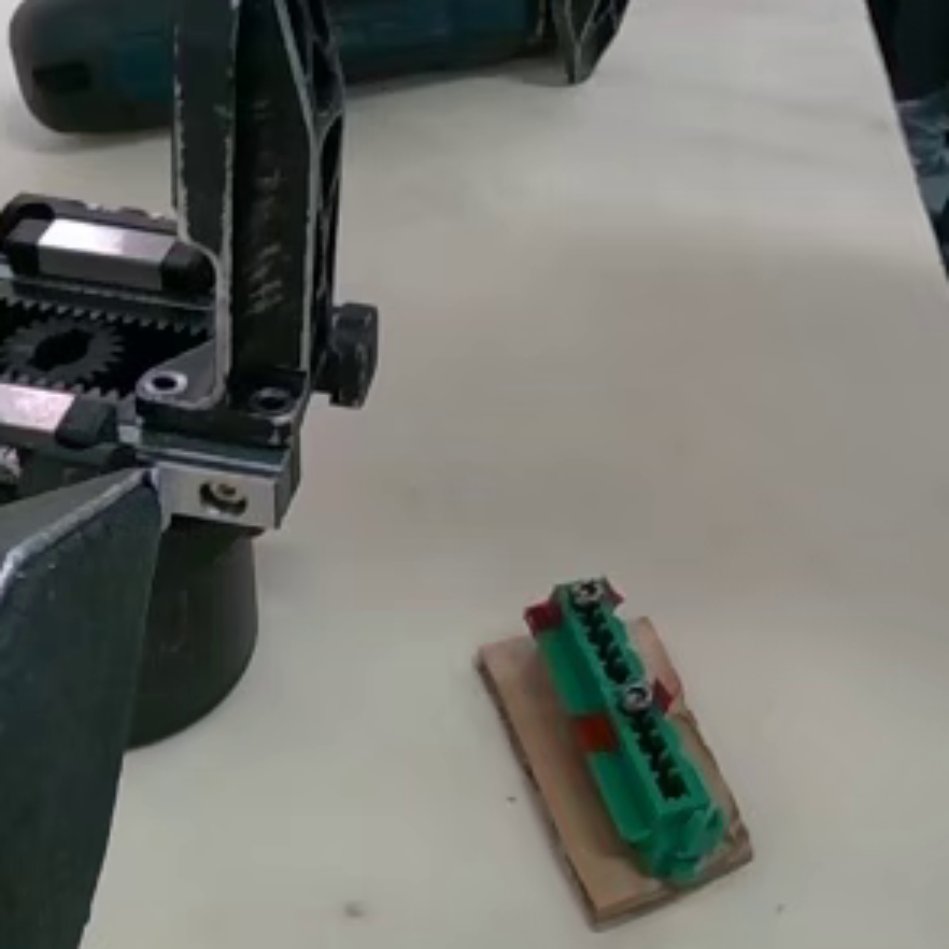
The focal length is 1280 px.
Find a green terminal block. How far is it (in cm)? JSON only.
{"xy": [666, 808], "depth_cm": 17.6}
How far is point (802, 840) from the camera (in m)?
0.190
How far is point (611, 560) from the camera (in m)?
0.231
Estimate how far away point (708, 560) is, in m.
0.233
